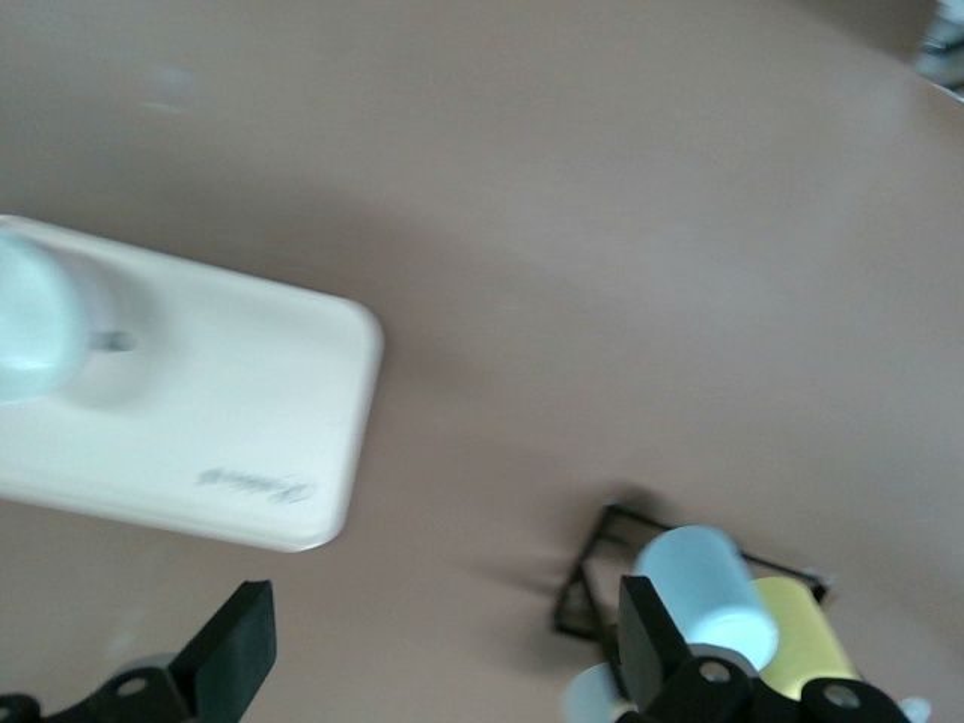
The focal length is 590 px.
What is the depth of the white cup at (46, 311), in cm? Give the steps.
Actual span ≈ 9.9 cm
Edges: (46, 253), (46, 393)
Span in pixels = 393 − 253 = 140 px
Depth = focal length × actual span / span in pixels = 590 × 9.9 / 140 = 41.7 cm
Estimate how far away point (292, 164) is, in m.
0.430
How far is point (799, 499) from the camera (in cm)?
52.7
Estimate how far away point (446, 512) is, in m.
0.510
